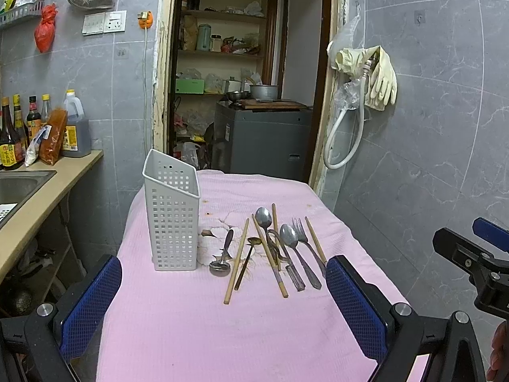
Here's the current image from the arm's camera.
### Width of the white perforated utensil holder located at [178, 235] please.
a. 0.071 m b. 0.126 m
a

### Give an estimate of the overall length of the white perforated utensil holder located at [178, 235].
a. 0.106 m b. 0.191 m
b

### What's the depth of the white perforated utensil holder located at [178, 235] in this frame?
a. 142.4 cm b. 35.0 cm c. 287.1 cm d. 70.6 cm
b

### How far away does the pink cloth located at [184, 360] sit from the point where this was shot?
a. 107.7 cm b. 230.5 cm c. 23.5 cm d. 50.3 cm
c

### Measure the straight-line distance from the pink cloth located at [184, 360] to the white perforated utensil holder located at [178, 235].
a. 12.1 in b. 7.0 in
b

